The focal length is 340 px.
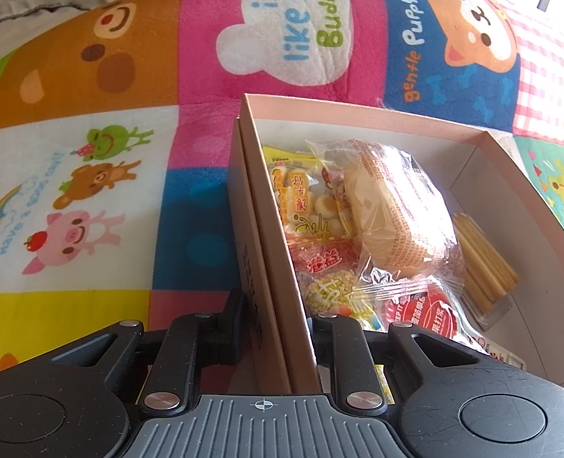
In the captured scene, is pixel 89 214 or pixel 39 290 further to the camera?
pixel 89 214

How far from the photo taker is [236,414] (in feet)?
0.18

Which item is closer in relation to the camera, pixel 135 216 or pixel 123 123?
pixel 135 216

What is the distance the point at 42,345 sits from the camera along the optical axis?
13.4 centimetres

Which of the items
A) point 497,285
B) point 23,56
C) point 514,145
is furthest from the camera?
point 514,145

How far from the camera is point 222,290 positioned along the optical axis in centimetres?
17.1

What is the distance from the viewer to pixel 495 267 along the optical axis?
19.6cm

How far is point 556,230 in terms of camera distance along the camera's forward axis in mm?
173

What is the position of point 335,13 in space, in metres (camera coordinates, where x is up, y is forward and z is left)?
(0.203, 0.277, -0.053)

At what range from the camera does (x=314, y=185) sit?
0.623 ft

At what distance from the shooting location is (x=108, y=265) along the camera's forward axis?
17.2cm

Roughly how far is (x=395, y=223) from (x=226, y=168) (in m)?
0.12

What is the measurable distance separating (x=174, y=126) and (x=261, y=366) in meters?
0.23

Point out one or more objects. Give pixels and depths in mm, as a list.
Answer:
- bagged bun [395, 209]: 157 mm
- pink box [358, 111]: 198 mm

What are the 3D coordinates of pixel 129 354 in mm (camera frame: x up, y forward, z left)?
(-32, 75, 37)

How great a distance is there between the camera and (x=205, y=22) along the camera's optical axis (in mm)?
261

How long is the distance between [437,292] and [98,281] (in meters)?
0.18

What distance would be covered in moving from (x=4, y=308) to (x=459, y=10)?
0.50 metres
